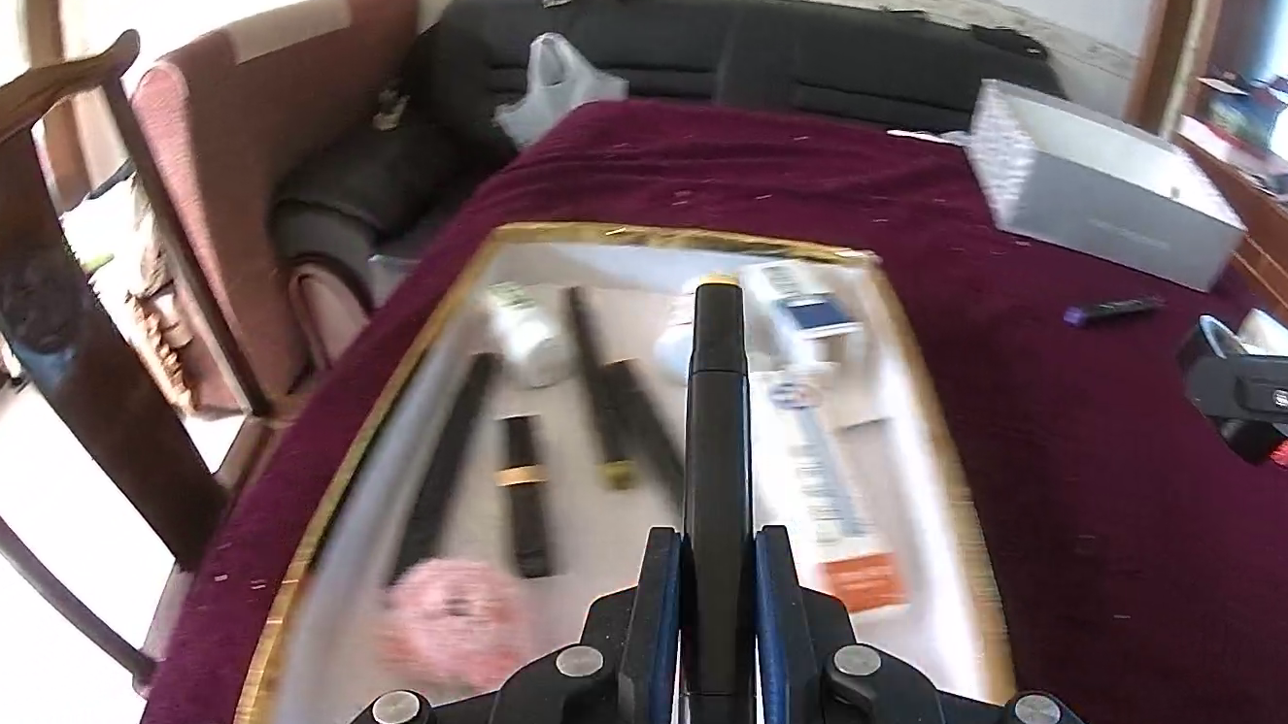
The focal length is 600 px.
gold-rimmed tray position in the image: column 905, row 408
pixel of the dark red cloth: column 1145, row 518
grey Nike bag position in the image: not in frame
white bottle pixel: column 533, row 332
